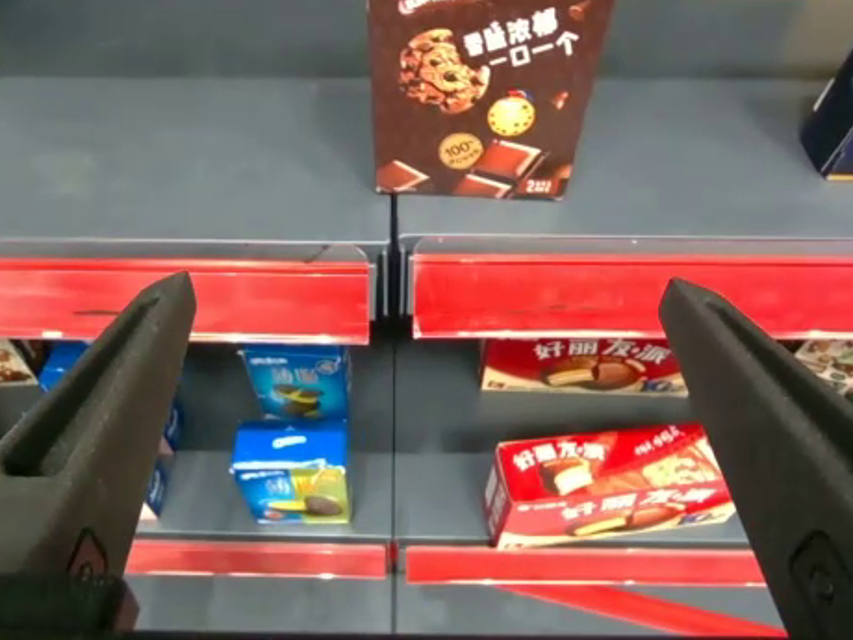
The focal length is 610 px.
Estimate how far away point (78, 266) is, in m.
0.28
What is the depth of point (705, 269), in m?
0.27
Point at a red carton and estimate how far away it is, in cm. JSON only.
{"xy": [607, 483], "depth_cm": 50.3}
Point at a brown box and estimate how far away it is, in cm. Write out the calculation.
Position in the image: (484, 45)
Edges: (373, 89), (590, 89)
Span in the image = 590 - 373 = 217 px
True span: about 9.1 cm
Depth = focal length * true span / span in the image = 610 * 9.1 / 217 = 25.6 cm
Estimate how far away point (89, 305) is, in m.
0.29
